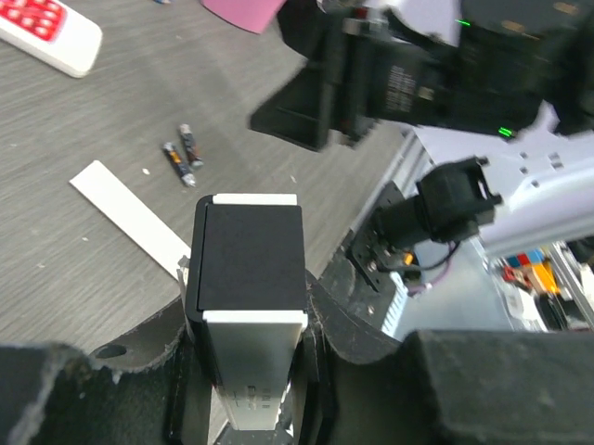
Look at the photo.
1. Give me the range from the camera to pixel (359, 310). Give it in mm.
~467 mm
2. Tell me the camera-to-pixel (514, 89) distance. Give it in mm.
~242 mm
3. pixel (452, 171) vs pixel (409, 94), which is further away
Pixel (452, 171)
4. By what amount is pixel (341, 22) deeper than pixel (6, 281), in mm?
~40 mm
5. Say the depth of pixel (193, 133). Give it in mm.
~379 mm
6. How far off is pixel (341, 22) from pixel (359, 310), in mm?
~310 mm
